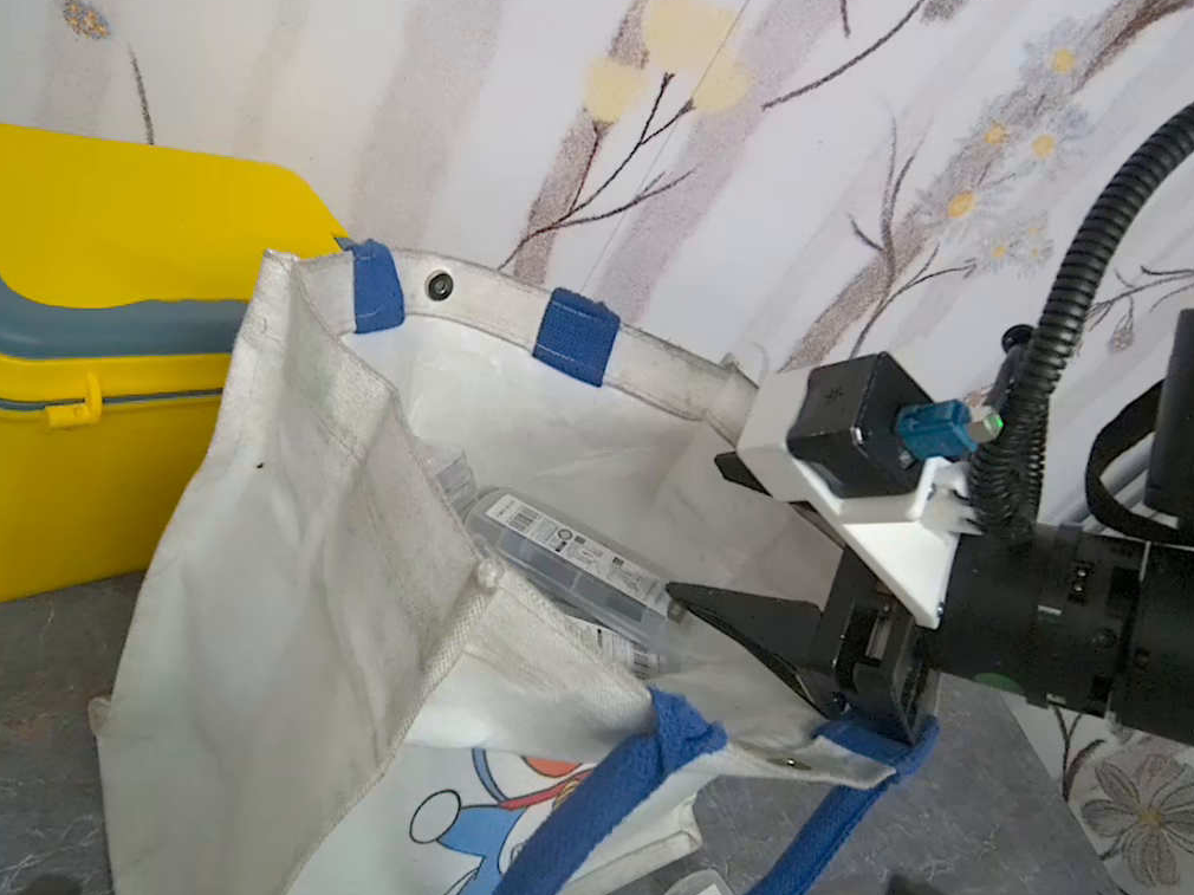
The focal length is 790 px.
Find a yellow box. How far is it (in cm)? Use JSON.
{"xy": [71, 259], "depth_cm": 31.7}
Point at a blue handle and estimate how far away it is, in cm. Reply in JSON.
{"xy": [638, 766], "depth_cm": 20.0}
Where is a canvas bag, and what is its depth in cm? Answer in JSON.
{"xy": [362, 707], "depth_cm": 21.2}
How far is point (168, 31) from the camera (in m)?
0.46
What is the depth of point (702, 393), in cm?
37.2
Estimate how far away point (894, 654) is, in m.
0.26
